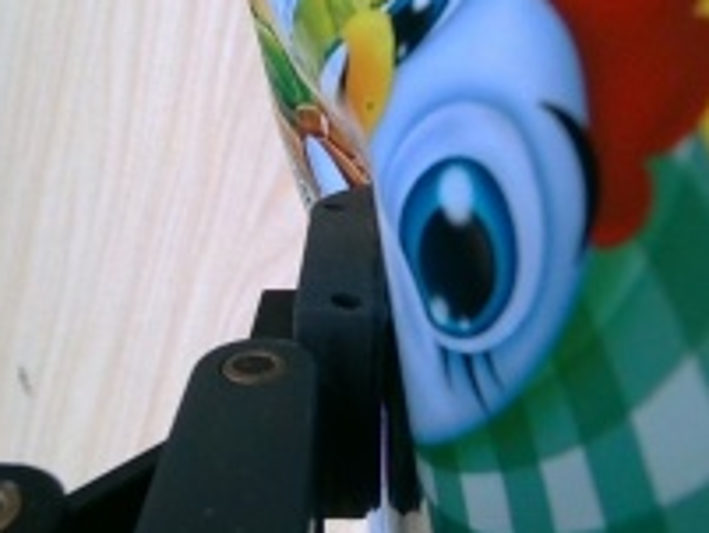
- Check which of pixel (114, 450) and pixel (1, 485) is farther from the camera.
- pixel (114, 450)
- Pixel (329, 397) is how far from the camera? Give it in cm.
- approximately 9.0 centimetres
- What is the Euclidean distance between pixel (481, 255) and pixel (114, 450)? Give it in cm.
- approximately 26.3 centimetres
